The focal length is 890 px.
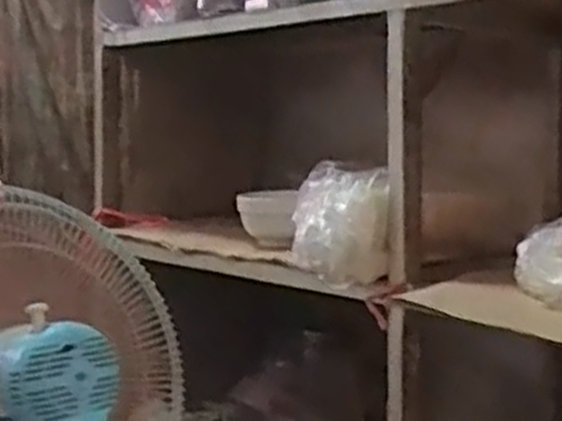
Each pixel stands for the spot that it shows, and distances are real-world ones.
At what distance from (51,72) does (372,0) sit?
1.37 meters

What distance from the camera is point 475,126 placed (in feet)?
4.97

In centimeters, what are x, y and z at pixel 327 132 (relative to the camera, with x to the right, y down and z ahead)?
(9.1, -15.5, 175.1)

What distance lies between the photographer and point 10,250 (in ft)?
3.10

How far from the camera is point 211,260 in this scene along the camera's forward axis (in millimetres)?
1450

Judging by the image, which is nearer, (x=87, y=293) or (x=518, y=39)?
(x=87, y=293)

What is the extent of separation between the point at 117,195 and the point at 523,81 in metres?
0.95

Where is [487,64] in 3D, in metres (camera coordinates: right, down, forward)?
(0.336, -0.237, 1.433)

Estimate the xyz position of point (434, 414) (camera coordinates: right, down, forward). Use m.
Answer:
(0.252, 0.335, 1.470)

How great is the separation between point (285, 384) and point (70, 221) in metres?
0.77

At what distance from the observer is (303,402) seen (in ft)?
5.48

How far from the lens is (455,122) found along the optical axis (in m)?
1.51

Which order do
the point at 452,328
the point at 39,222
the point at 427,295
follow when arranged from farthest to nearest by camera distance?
1. the point at 452,328
2. the point at 427,295
3. the point at 39,222

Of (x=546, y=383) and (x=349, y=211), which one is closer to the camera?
(x=349, y=211)

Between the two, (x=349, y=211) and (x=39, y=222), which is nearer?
(x=39, y=222)

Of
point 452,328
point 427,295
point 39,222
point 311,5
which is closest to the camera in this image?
point 39,222

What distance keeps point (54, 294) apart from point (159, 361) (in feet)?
0.46

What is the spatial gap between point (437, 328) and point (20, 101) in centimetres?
144.1

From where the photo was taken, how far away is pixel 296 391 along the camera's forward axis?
1.67 m

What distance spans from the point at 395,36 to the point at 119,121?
872 mm

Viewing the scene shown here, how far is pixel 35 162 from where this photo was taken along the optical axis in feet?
7.81

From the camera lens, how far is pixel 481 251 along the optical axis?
126.4 centimetres

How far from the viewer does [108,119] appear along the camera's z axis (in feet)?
6.03
